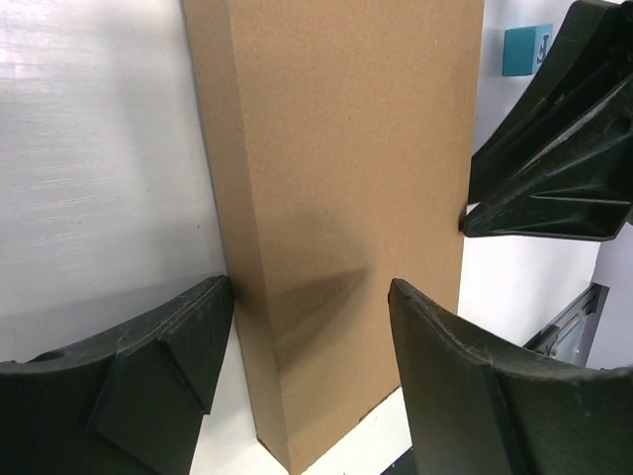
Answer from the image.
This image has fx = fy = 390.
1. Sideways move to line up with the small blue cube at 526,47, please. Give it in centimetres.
13.6 cm right.
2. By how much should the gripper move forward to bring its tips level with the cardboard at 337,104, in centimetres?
3.3 cm.
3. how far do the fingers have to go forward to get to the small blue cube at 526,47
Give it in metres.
0.175 m.
